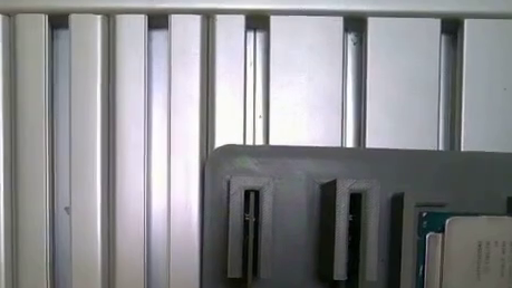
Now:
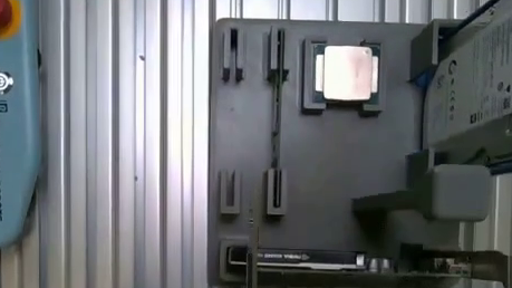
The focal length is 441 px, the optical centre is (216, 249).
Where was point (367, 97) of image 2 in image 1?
out of view
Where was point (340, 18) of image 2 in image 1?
[466, 140]
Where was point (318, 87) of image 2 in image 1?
out of view
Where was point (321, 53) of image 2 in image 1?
[438, 229]
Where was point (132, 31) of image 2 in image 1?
[44, 161]
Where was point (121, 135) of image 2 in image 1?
out of view
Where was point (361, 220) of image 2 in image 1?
out of view
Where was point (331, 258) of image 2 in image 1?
out of view
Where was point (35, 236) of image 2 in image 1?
out of view
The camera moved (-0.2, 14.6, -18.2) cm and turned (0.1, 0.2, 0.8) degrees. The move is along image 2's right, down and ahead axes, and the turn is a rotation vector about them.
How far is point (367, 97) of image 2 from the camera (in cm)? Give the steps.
Same point in image 1: out of view, so can't triangulate
Estimated depth ≈ 34.2 cm
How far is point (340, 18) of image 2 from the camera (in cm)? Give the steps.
Same point in image 1: (466, 140)
Lens distortion: small
Without the rotation = (466, 140) rotated by (-0.1, -0.2, -0.8) degrees = (462, 138)
Parallax in x = 462 - 340 = 122 px
Pixels from centre = 462 - 216 = 246 px
Depth = (focal length · move right - pixels from centre · move ahead) / parallax = (441 · (-0.2) - 246 · (-18.2)) / 122 = (-88.2 - (-4477.2)) / 122 = 4389 / 122 = 36.0 cm
